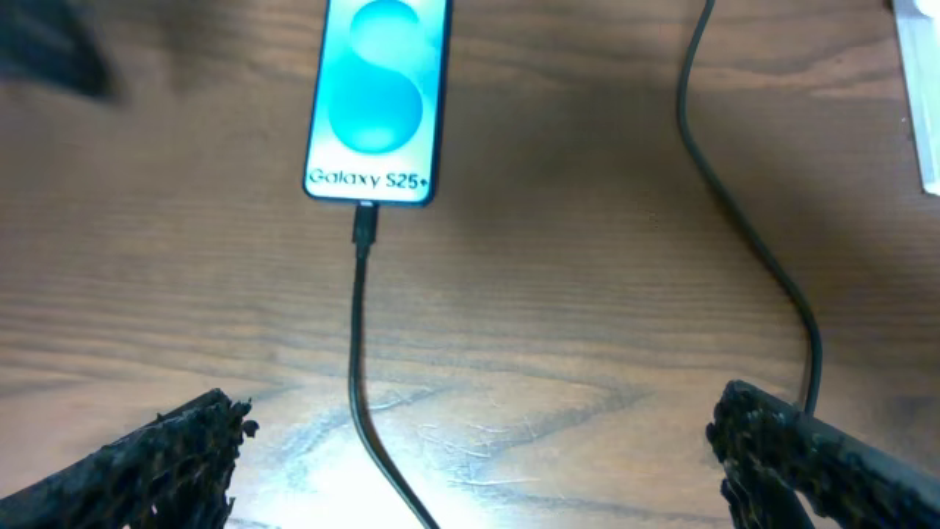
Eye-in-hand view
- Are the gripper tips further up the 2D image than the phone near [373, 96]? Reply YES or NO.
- NO.
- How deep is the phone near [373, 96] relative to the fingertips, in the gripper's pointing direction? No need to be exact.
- 22 cm along the approach axis.
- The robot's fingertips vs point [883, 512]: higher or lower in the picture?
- The robot's fingertips are higher in the picture.
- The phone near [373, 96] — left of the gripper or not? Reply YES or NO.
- YES
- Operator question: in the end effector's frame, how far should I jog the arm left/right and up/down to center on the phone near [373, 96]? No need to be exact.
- Move the gripper 5 cm to the left and 4 cm up.
